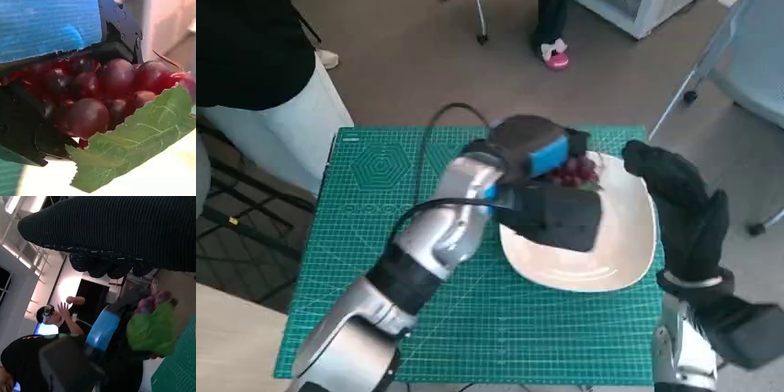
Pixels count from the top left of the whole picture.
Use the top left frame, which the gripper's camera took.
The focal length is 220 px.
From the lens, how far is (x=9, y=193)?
0.889 feet

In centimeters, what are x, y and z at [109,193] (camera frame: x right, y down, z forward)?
(1.3, 11.3, 26.3)

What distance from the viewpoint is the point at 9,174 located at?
0.292 meters

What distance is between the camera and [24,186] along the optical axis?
20.1 cm

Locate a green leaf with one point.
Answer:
(140,139)

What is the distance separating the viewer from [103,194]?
0.857 ft

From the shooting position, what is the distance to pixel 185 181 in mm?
269

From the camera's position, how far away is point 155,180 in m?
0.273

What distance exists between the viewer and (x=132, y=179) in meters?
0.275

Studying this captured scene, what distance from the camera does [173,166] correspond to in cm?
28.7

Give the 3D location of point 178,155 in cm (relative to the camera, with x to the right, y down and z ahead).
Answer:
(11.0, 7.8, 29.6)
